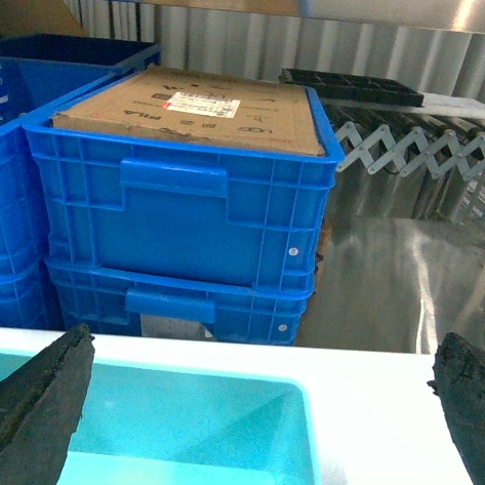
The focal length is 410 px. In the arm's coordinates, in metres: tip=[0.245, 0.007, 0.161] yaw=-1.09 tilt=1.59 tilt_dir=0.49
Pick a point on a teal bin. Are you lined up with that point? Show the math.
Teal bin: pixel (160, 426)
Spot straight below the gripper: (243, 481)
Gap right in the image ≈ -0.049 m
Gap up in the image ≈ 0.128 m
Image right, in the arm's axes = (cos(yaw), sin(yaw)) = (cos(-1.09), sin(-1.09)) = (0.462, -0.887)
Image up, in the arm's axes = (-sin(yaw), cos(yaw)) = (0.887, 0.462)
Move = gap right * image right + gap up * image up = -0.049 * (0.462, -0.887) + 0.128 * (0.887, 0.462) = (0.091, 0.103) m
New position = tip + move = (0.245, 0.007) + (0.091, 0.103) = (0.336, 0.110) m
Length of the move = sqrt(0.091^2 + 0.103^2) = 0.137 m
Lined up (within 0.02 m)? 0.137 >= 0.02, so no
